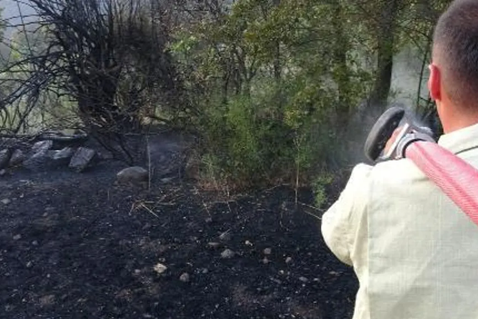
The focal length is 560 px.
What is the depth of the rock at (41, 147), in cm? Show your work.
Endpoints: (31, 148), (52, 143)
Actual size ≈ 22.0 cm
Apparent size = √((52 - 31)² + (148 - 143)²) = 22 px
Depth = focal length × actual size / apparent size = 560 × 22.0 / 22 = 560.0 cm
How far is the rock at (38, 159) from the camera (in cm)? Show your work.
Endpoints: (23, 164), (50, 158)
Actual size ≈ 26.6 cm
Apparent size = √((50 - 23)² + (164 - 158)²) = 28 px
Depth = focal length × actual size / apparent size = 560 × 26.6 / 28 = 532.0 cm
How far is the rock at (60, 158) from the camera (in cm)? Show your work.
Endpoints: (48, 160), (73, 154)
Actual size ≈ 25.1 cm
Apparent size = √((73 - 48)² + (160 - 154)²) = 26 px
Depth = focal length × actual size / apparent size = 560 × 25.1 / 26 = 540.6 cm
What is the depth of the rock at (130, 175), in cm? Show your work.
Endpoints: (116, 173), (148, 178)
Actual size ≈ 28.1 cm
Apparent size = √((148 - 116)² + (178 - 173)²) = 32 px
Depth = focal length × actual size / apparent size = 560 × 28.1 / 32 = 491.8 cm
